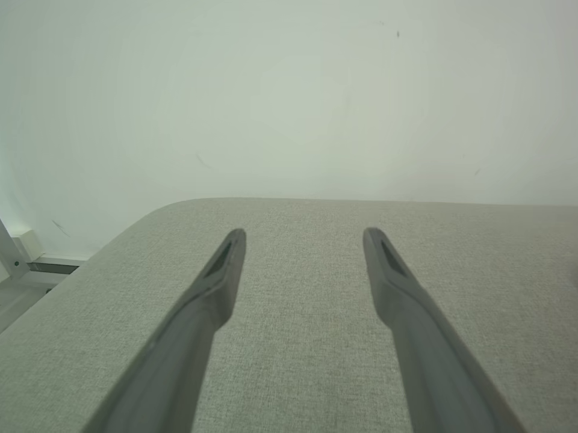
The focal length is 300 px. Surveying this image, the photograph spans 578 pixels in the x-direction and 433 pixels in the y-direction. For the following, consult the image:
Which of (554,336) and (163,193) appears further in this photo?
(163,193)

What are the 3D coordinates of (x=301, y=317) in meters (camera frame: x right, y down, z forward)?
(0.011, 0.089, 0.256)

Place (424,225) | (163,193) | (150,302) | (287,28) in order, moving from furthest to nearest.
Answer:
(163,193) → (287,28) → (424,225) → (150,302)

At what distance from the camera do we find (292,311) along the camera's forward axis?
10.35 inches

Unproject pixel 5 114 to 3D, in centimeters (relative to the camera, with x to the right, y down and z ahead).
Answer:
(-69.6, -25.1, 72.6)

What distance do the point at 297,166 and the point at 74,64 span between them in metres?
0.524

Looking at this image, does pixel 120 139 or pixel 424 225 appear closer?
pixel 424 225

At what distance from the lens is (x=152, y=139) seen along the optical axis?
68.0cm

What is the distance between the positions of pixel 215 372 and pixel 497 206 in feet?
1.459

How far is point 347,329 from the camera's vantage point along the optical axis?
24.0cm

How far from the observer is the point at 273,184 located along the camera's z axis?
673 millimetres

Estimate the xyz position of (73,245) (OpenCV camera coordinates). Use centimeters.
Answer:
(-63.4, 8.5, 87.4)

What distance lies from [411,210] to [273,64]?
0.379 m

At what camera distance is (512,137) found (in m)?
0.548

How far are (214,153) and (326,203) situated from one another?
0.322 m

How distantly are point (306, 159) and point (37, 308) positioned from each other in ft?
1.632

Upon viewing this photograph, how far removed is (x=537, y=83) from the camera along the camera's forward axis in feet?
1.648

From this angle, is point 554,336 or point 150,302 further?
point 150,302

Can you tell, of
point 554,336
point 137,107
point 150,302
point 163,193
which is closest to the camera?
point 554,336

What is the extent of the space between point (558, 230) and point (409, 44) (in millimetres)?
381

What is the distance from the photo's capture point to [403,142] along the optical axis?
58.7cm

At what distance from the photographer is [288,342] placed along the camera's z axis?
0.772ft

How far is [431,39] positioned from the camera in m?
0.505
